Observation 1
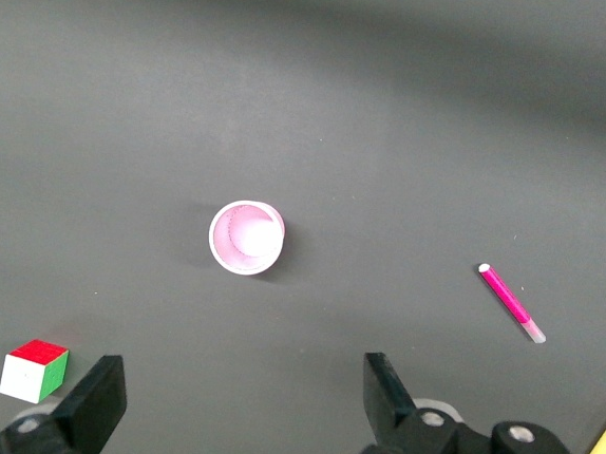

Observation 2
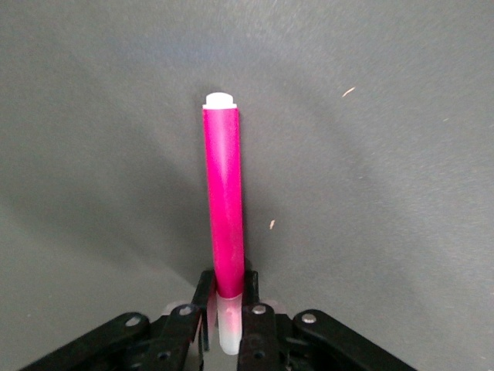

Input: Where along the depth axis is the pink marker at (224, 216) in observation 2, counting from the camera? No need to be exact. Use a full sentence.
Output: The image puts the pink marker at (224, 216) in observation 2 at a depth of 14 cm.
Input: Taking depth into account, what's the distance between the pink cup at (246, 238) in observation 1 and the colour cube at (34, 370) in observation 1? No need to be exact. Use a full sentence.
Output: The real-world distance between the pink cup at (246, 238) in observation 1 and the colour cube at (34, 370) in observation 1 is approximately 35 cm.
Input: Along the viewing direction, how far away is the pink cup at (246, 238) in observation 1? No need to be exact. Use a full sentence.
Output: The pink cup at (246, 238) in observation 1 is at a depth of 57 cm.
